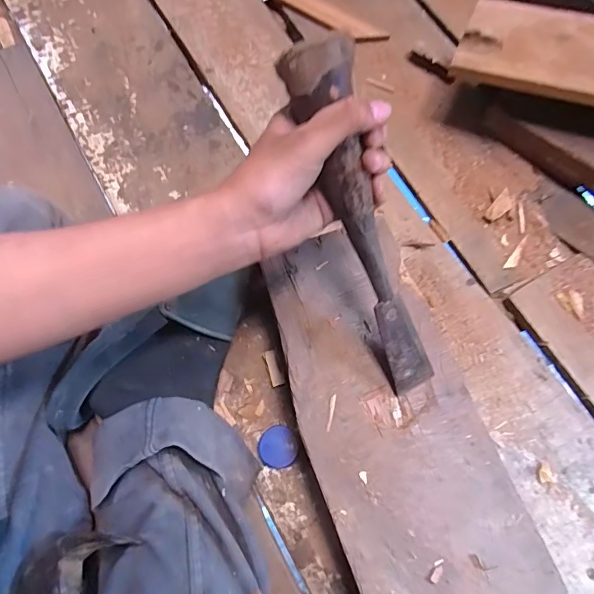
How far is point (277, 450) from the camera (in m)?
0.415
